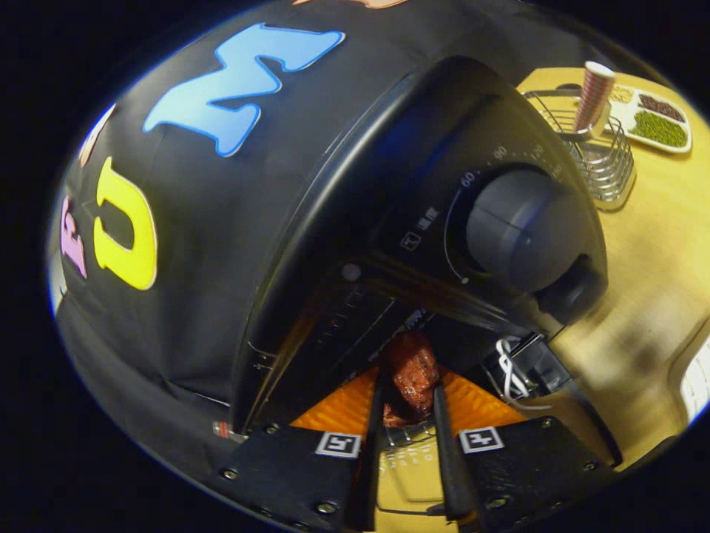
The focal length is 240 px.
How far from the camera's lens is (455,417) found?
0.070m

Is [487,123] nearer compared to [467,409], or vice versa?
[487,123]

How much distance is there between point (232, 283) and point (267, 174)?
0.841ft

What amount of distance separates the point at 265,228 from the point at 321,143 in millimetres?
187

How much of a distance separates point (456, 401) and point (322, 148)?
389mm

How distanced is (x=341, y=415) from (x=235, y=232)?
407mm

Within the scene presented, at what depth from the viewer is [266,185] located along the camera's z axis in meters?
0.359

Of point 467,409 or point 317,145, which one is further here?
point 317,145

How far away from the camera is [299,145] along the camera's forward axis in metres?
0.329

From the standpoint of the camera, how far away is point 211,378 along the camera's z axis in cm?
44.5

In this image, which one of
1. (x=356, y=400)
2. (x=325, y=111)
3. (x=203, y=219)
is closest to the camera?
(x=356, y=400)

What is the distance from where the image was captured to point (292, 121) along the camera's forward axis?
30.6cm

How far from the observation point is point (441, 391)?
0.090m

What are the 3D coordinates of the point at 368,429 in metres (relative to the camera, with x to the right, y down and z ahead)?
(0.002, 0.069, 0.069)

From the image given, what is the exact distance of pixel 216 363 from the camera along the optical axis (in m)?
0.453

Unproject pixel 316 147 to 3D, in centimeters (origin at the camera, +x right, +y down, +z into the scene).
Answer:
(-7.0, -21.3, 33.2)

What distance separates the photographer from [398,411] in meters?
0.100

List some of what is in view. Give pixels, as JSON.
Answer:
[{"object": "striped cup", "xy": [594, 92]}, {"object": "oven", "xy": [368, 185]}, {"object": "smaller knob", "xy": [571, 289]}, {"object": "wire basket", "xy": [600, 158]}]
